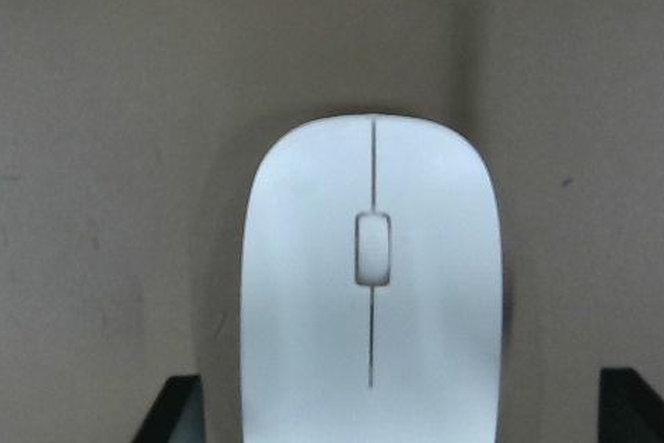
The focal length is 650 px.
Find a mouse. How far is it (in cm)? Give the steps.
Location: (371, 257)
Endpoints: (241, 300), (502, 300)
Size in pixels = 502 - 241 = 261 px
Physical size ≈ 5.6 cm
Depth = focal length × physical size / size in pixels = 650 × 5.6 / 261 = 13.9 cm
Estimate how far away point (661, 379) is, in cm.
16.7
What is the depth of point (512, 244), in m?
0.160
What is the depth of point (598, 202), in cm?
15.8
